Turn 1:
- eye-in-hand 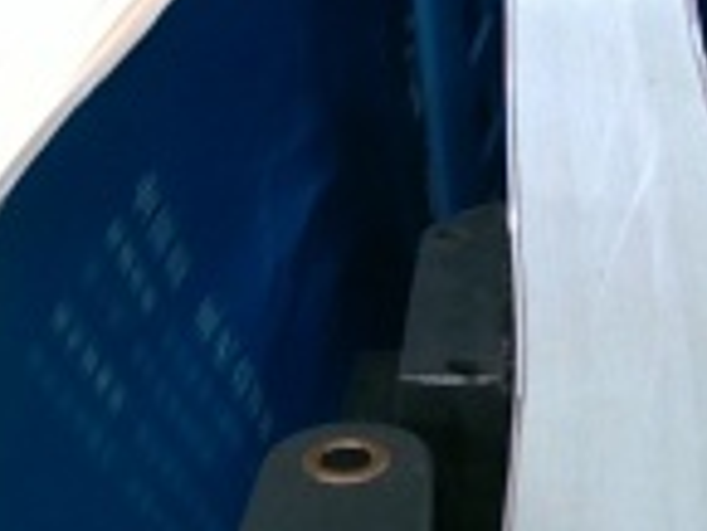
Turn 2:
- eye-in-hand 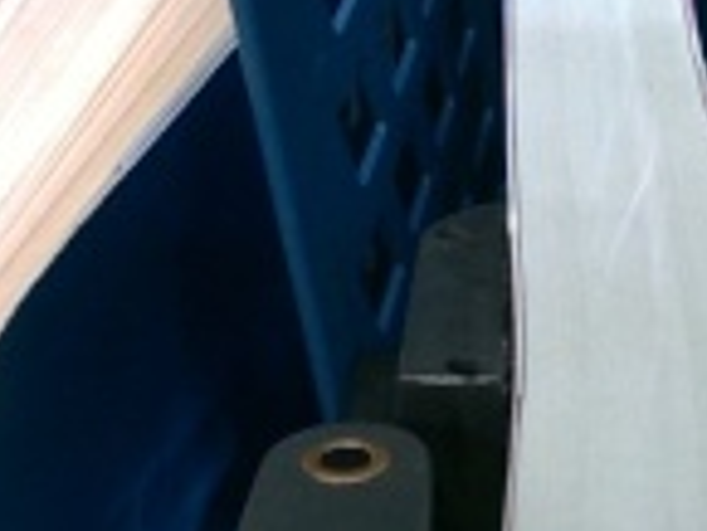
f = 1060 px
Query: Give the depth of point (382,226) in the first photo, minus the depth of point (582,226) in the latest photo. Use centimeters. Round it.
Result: 11 centimetres
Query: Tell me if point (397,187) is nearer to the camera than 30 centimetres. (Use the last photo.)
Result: Yes
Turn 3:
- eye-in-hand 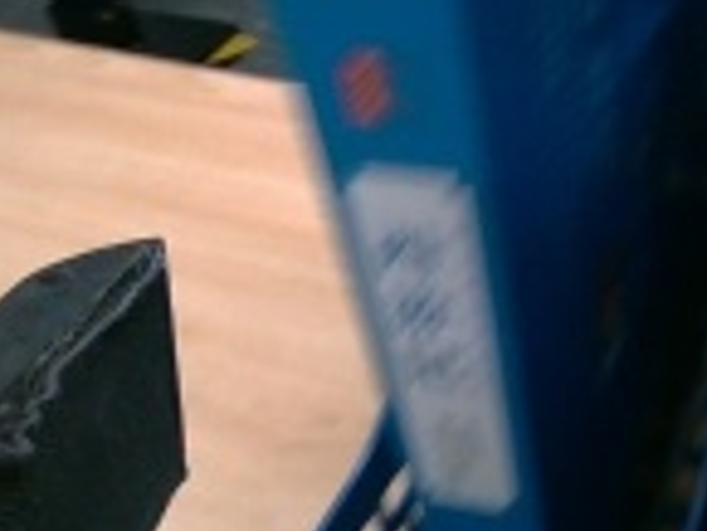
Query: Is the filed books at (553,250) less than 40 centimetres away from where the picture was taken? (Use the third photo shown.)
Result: Yes
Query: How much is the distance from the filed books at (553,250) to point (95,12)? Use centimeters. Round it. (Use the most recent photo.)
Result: 160 centimetres
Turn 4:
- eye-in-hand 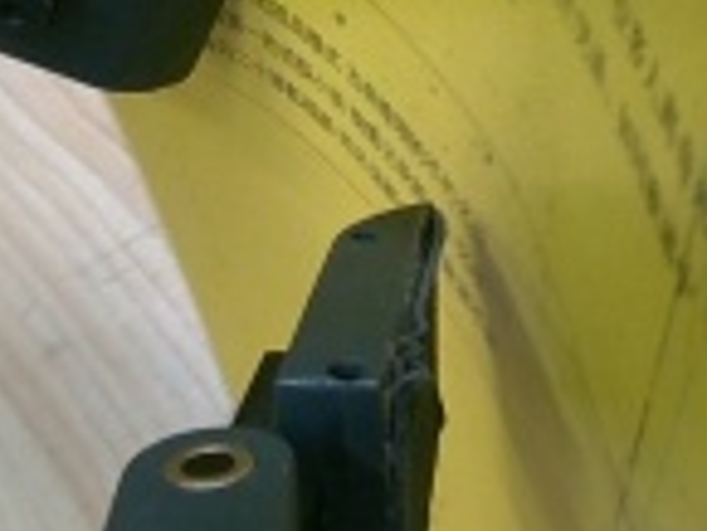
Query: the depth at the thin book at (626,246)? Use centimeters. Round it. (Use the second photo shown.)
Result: 8 centimetres
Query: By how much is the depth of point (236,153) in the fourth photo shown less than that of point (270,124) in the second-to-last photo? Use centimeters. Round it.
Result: 38 centimetres
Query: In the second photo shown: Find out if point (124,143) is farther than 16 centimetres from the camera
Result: No
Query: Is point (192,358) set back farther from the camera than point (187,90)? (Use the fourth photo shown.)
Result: Yes
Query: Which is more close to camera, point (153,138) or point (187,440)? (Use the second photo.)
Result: Point (153,138)
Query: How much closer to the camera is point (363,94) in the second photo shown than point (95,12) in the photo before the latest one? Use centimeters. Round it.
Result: 154 centimetres
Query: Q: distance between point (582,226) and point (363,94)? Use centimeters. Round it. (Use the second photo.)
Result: 5 centimetres
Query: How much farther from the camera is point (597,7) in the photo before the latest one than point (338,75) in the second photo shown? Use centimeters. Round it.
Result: 4 centimetres
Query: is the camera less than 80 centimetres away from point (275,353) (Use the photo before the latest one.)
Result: Yes
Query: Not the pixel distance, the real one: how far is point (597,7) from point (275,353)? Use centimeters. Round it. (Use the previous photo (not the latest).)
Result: 28 centimetres
